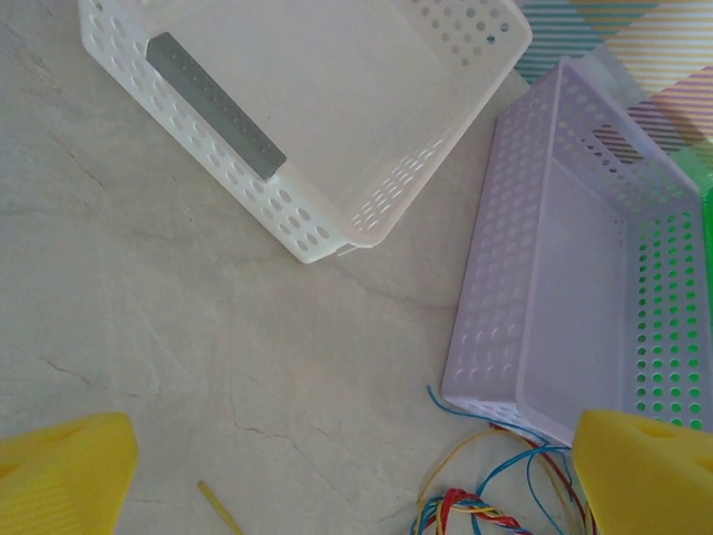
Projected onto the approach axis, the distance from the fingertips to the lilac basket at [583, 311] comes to 0.32 meters.
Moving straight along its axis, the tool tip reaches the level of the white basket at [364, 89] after 0.33 meters.
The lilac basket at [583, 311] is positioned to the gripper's right.
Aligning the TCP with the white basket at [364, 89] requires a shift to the right.
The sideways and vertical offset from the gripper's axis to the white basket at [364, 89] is 0.01 meters right and 0.05 meters up.
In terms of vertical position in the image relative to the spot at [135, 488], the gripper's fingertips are further up.
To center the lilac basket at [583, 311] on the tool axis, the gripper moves 0.24 meters right and 0.17 meters down.
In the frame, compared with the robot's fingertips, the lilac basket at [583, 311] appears higher.
